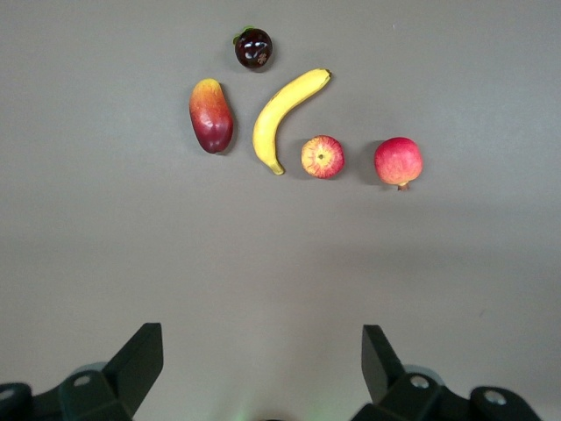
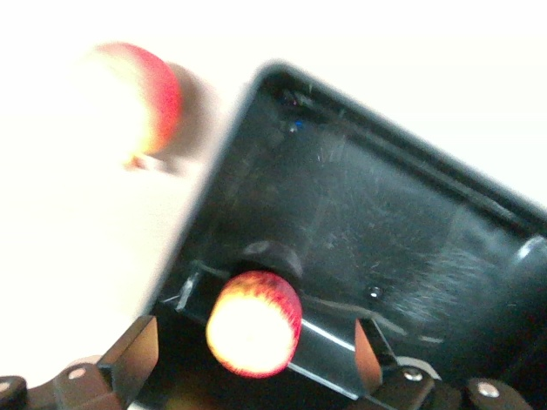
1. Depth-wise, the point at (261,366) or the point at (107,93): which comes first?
The point at (107,93) is the nearer one.
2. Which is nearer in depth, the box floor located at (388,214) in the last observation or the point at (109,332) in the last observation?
The closer one is the box floor located at (388,214) in the last observation.
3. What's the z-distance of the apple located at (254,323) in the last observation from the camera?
Looks like 9.6 in.
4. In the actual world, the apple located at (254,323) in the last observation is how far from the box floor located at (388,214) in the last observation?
Just about 5.4 in.
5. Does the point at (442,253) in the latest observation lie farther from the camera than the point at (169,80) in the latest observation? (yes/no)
Yes
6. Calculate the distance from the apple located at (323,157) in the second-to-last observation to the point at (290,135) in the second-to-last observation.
Around 3.7 in, point to point.
